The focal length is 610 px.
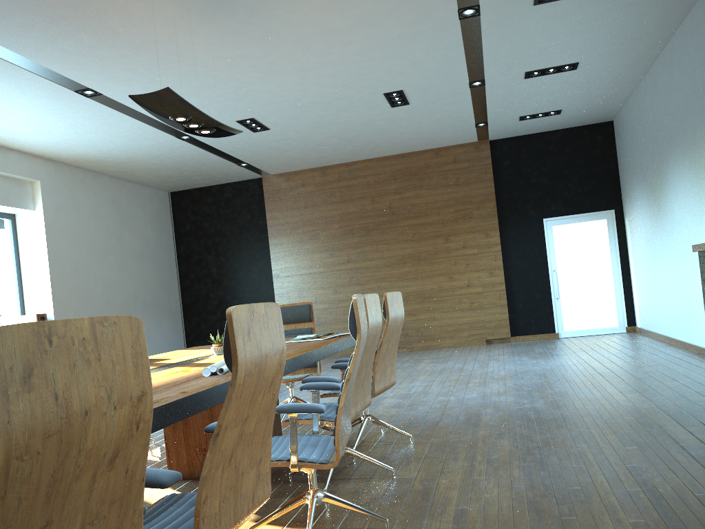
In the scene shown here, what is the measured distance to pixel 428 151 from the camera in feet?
37.2

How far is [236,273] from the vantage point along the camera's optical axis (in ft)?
40.6

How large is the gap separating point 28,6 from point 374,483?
180 inches

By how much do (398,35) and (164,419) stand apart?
518 centimetres

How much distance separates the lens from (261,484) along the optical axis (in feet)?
7.18

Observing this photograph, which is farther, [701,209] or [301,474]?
[701,209]

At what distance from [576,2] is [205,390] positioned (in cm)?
542

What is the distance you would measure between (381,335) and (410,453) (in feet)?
24.3

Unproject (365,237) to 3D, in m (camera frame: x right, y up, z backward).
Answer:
(0.24, 1.04, -11.64)

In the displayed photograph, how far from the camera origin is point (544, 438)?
422cm

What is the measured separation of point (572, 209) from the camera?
1085 centimetres

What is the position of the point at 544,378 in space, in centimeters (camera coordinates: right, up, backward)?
(212, -95, -674)

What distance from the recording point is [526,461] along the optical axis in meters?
3.72

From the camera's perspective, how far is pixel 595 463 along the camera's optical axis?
355 centimetres

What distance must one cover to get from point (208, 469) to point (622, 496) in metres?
2.17

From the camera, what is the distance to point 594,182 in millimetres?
10763

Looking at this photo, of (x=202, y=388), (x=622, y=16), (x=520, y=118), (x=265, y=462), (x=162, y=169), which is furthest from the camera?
(x=162, y=169)

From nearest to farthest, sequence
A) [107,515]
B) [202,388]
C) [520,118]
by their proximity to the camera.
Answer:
[107,515], [202,388], [520,118]

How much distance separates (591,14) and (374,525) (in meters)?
5.61

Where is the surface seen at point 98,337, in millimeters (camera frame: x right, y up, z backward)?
(-486, -85, -1166)

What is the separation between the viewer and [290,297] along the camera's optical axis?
12.0 meters

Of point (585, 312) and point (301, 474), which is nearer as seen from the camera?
point (301, 474)

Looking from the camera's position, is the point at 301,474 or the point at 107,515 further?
the point at 301,474
